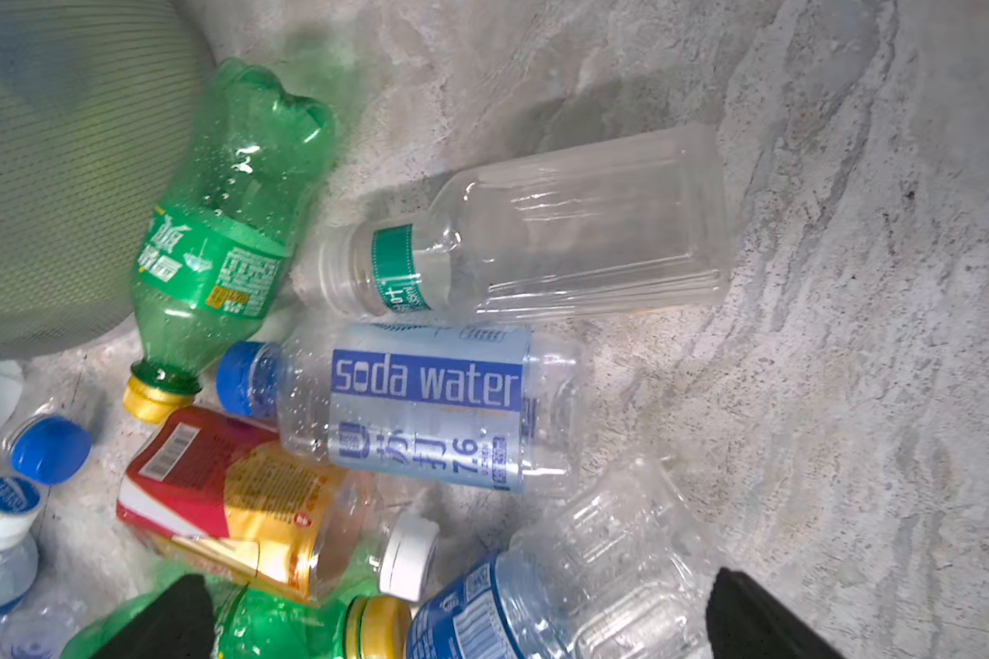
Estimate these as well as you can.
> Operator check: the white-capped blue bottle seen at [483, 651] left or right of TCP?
Right.
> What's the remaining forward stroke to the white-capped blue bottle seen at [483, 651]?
Roughly 5.1 cm.
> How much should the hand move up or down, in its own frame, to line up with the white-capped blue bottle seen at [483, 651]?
Down by 9.6 cm.
